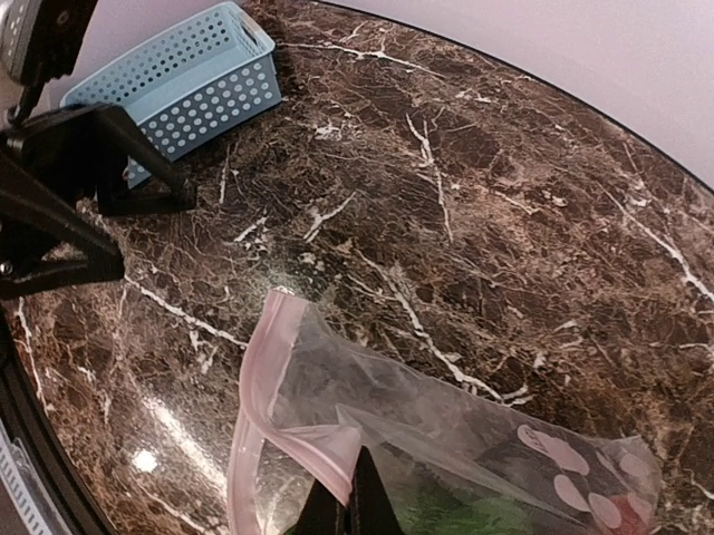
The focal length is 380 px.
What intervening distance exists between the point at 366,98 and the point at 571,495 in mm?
455

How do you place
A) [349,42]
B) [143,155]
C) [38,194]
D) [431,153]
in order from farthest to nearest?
[349,42] > [431,153] > [143,155] > [38,194]

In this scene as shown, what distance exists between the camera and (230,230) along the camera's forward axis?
1.234 ft

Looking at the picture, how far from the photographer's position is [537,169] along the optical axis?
1.179 feet

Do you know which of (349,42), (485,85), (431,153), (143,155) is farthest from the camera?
(349,42)

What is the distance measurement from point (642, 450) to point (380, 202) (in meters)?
0.339

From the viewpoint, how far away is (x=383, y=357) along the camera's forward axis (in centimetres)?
30.5

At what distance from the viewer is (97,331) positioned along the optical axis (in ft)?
1.142

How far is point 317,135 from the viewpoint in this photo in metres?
0.414

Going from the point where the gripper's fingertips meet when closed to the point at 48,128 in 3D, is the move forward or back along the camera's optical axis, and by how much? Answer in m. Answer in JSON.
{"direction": "forward", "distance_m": 0.037}

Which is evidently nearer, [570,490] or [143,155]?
[143,155]

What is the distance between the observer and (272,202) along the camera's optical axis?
1.255 feet

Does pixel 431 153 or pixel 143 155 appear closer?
pixel 143 155

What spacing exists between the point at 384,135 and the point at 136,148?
0.292 meters

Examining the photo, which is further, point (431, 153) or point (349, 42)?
point (349, 42)

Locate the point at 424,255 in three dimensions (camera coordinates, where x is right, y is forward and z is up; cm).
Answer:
(6.9, 33.7, 1.1)

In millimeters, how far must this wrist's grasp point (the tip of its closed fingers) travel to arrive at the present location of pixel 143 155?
163

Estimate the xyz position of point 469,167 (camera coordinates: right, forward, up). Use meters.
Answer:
(0.126, 0.370, 0.103)

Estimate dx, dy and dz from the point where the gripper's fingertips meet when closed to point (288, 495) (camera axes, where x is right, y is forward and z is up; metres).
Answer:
(-0.045, 0.161, -0.122)

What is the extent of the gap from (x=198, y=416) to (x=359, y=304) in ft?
0.572

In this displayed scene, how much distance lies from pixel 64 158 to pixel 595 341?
1.296 feet

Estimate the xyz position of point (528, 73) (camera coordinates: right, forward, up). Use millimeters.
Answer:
(253, 443, 272)

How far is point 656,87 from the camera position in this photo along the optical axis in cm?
31.5

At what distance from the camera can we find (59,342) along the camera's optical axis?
34.9cm

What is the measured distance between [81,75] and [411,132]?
566mm

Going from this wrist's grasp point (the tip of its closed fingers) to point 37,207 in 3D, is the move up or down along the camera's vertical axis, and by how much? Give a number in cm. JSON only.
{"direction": "up", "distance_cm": 7.5}

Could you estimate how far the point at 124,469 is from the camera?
284 mm
